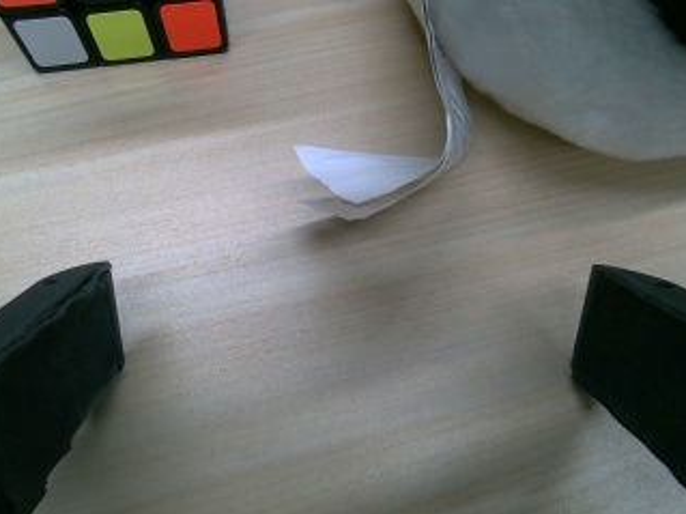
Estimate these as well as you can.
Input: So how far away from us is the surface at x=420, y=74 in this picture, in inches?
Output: 5.3
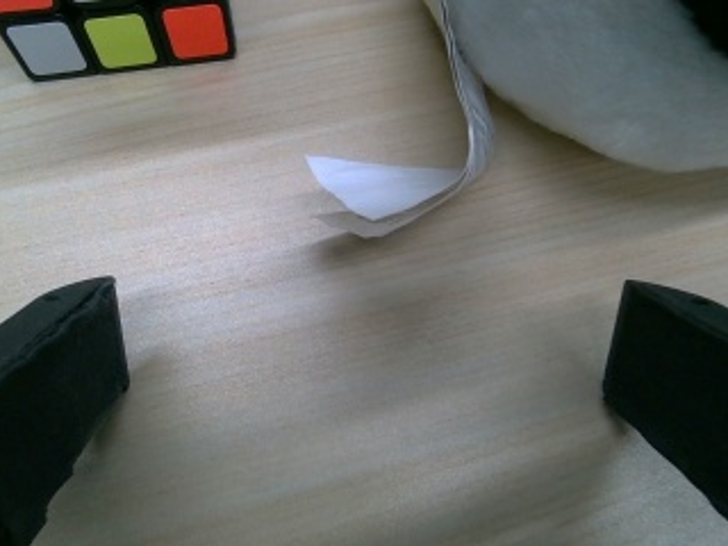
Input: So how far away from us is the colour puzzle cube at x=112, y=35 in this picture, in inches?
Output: 4.6
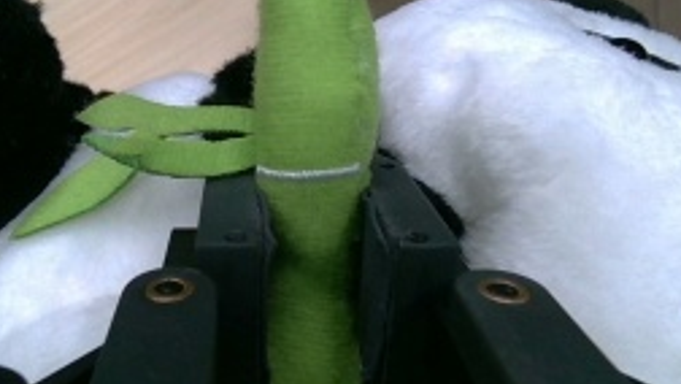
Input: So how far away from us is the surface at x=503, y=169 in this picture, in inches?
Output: 3.6
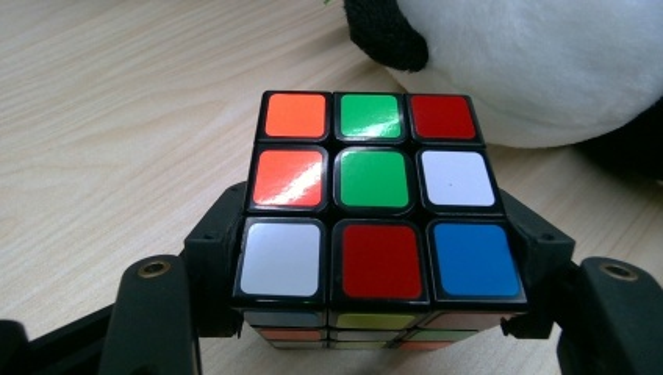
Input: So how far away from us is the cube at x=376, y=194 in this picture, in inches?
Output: 2.7
